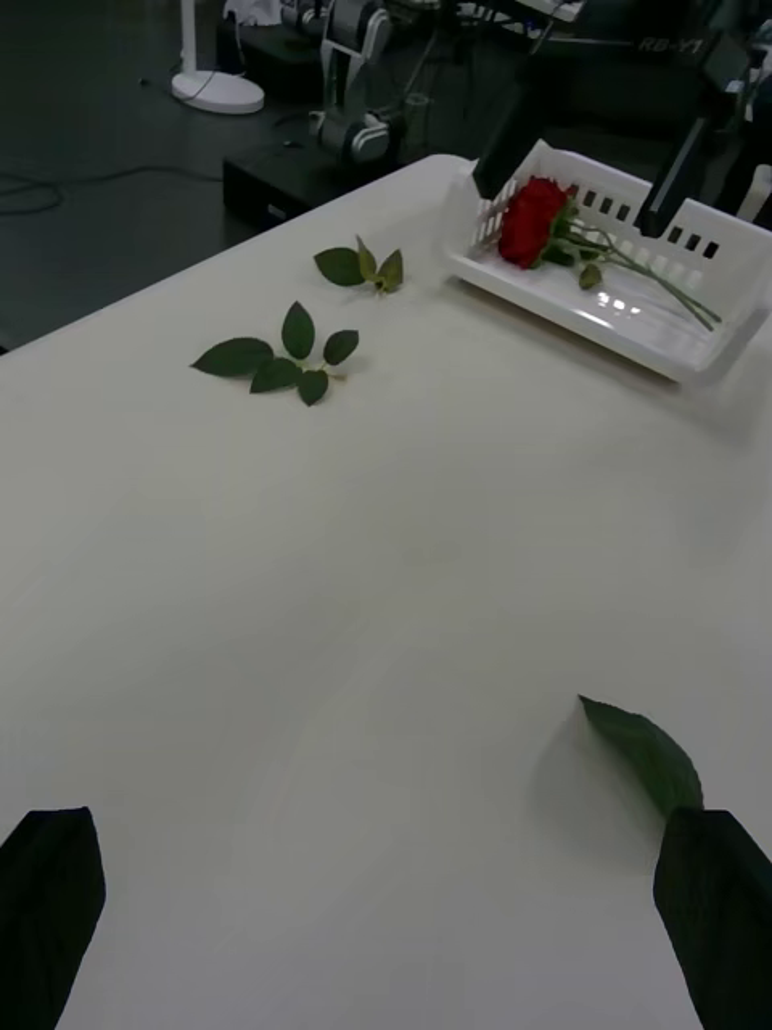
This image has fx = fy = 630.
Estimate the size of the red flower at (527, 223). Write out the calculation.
Physical size ~ 12.3 cm
Edge pixels: (508, 261), (550, 181)
Size in pixels = sqrt((550 - 508)**2 + (261 - 181)**2) = 90 px
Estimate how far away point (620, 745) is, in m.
0.39
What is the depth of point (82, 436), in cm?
50.0
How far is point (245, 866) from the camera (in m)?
0.32
